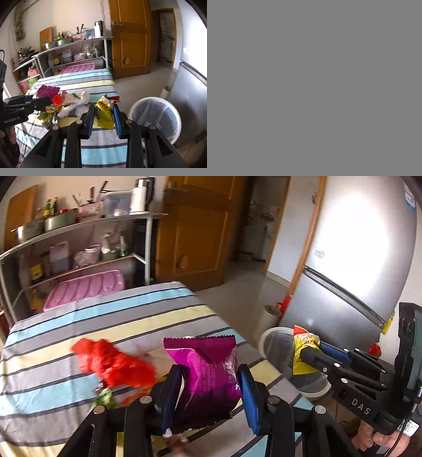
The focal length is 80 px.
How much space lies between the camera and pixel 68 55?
117.3 cm

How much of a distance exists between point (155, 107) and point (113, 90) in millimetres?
235

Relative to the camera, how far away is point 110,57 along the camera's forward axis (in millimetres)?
1234

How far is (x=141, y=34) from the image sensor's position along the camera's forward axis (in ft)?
3.31

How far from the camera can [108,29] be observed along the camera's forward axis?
119.1 cm

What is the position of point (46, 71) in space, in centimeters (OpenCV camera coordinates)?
(-94.2, -26.6, 108.6)

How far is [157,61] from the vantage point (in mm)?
2236

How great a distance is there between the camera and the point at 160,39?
1.83m

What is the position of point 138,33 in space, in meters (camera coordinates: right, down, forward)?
(0.594, -0.879, 1.004)

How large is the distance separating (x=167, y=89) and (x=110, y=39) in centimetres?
106.6

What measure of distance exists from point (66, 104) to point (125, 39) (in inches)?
47.74

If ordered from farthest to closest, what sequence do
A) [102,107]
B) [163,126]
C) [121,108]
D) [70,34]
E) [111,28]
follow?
1. [70,34]
2. [111,28]
3. [163,126]
4. [121,108]
5. [102,107]

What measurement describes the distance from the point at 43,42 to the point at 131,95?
1.77m

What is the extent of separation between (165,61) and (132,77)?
7.220 feet

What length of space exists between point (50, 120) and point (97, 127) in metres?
0.16

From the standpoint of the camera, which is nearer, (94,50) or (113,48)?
(113,48)

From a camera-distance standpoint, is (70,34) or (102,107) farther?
(70,34)

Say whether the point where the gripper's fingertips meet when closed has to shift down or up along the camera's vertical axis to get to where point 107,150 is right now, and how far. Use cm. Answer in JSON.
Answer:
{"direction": "down", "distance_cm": 11.3}

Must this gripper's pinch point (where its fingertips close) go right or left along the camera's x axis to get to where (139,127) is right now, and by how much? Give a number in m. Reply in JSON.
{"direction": "right", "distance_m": 0.037}

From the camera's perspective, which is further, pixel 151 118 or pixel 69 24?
pixel 69 24

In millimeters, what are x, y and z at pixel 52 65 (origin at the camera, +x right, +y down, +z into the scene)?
(-901, -375, 1179)

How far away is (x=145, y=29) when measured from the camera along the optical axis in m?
0.96

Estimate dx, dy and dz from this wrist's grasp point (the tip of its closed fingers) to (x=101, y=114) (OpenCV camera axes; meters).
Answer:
(-0.003, 0.003, -0.018)

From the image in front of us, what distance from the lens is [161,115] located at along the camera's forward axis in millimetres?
307

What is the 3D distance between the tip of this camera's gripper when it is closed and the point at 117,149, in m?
0.12

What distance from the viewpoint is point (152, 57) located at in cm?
222.9

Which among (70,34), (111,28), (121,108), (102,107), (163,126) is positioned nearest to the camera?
(102,107)
